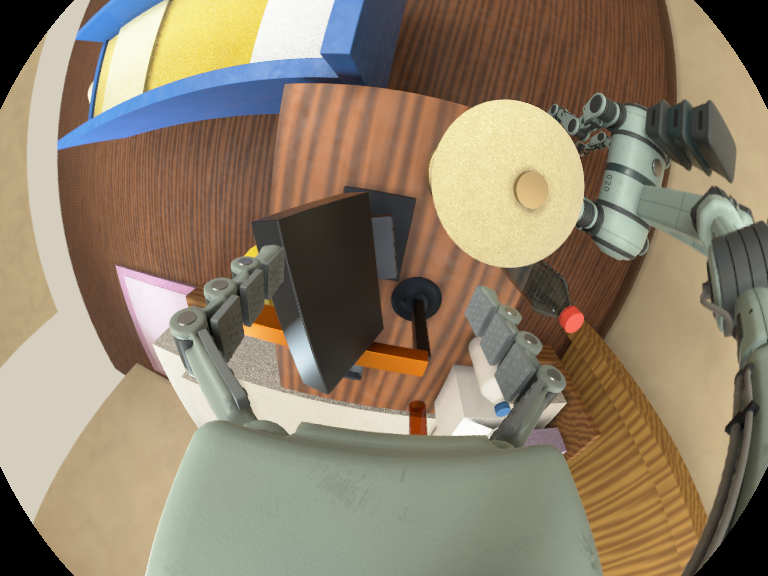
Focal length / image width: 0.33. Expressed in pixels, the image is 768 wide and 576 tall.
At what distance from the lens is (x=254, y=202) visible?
1224mm

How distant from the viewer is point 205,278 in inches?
57.86

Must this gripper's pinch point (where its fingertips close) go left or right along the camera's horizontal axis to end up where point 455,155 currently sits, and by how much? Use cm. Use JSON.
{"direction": "right", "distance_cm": 7.7}

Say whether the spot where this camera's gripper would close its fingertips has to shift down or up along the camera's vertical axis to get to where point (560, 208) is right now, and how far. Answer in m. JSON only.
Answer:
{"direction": "up", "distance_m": 0.087}

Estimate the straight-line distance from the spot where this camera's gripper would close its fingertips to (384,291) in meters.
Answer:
0.419

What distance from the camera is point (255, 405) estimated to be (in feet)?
3.194

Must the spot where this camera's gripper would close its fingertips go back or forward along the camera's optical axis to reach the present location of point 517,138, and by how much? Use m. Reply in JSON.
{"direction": "forward", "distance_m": 0.055}

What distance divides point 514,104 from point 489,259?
0.192m

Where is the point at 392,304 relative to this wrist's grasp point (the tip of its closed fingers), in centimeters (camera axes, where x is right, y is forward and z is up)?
(2.1, 42.6, -4.1)

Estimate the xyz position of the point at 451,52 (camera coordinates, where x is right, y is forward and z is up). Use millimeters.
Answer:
(321, 816, 1120)

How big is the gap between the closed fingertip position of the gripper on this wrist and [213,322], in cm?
9.6

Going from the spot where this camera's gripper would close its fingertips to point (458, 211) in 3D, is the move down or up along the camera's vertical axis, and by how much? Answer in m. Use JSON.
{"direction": "up", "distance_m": 0.080}

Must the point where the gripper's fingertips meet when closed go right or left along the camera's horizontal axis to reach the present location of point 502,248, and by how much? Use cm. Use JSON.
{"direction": "right", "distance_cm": 14.1}

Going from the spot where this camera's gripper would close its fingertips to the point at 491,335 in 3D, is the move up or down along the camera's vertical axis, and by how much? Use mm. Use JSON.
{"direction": "down", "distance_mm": 28}

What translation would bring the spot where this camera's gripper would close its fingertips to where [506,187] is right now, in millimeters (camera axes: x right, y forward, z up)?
(129, 81, 101)

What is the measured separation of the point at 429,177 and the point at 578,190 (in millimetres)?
274

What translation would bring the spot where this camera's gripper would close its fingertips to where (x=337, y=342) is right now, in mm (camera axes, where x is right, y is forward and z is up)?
(-52, 140, -67)

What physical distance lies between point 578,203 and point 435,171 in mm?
191

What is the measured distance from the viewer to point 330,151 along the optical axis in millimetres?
434

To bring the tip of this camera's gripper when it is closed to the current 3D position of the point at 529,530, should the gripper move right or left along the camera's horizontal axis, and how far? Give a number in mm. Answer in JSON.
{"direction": "right", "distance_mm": 28}
